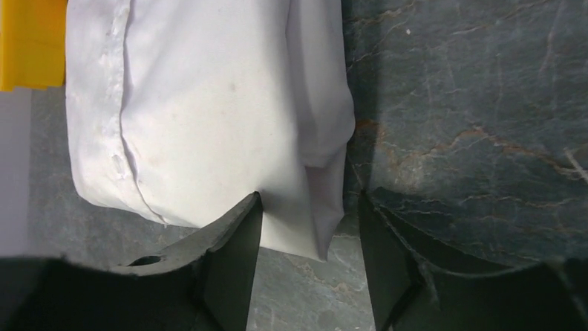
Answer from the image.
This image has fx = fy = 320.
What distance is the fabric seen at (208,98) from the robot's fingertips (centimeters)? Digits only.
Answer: 6.4
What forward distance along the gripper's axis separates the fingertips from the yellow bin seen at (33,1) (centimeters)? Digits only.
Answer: 29.4
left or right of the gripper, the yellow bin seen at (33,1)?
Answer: left
